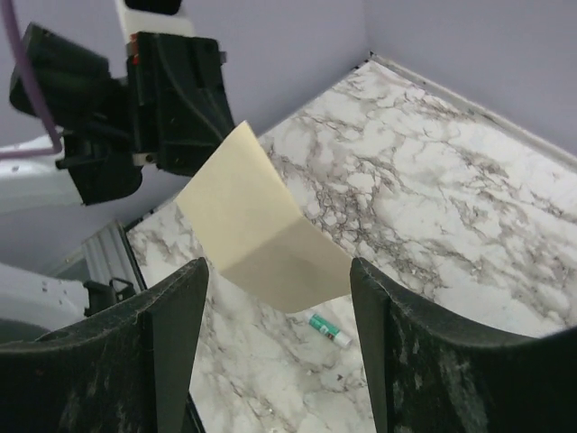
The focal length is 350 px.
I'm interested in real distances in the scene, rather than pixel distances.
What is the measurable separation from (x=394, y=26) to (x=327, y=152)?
321mm

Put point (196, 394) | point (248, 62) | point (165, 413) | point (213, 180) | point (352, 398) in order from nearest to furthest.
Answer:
point (165, 413) → point (213, 180) → point (352, 398) → point (196, 394) → point (248, 62)

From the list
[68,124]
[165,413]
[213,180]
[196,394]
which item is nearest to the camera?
[165,413]

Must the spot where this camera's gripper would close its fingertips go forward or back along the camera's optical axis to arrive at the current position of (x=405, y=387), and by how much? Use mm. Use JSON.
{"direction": "back", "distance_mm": 72}

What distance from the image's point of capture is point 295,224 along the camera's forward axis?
0.216 meters

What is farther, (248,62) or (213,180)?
(248,62)

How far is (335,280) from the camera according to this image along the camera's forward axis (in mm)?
264

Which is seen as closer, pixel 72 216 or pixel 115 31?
pixel 115 31

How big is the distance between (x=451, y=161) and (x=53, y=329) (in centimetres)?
70.5

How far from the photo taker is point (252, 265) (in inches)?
10.10

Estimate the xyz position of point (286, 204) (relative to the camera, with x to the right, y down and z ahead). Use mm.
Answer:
(-3, -9, 215)

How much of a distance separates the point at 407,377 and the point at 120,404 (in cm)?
6.2

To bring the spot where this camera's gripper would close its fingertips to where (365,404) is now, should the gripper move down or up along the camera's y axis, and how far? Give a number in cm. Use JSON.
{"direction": "down", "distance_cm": 23.5}

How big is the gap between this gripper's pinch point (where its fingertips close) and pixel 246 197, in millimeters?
91

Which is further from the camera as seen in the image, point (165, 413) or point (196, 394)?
point (196, 394)

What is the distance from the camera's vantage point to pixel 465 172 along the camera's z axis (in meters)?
0.622

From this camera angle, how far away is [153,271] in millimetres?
712

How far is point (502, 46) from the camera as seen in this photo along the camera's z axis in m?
0.577

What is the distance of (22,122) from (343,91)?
63.7 cm

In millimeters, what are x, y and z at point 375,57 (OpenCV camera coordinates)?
(207, -397, 862)

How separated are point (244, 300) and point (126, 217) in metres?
0.400

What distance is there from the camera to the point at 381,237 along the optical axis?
0.604 m

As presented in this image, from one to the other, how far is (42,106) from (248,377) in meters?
0.451

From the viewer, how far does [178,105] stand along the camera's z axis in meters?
0.263

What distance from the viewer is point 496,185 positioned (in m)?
0.592

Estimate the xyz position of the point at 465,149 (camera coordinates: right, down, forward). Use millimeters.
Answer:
(321, -128, 647)

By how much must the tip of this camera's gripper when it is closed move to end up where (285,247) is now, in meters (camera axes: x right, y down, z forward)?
(0.002, -0.001, 0.086)
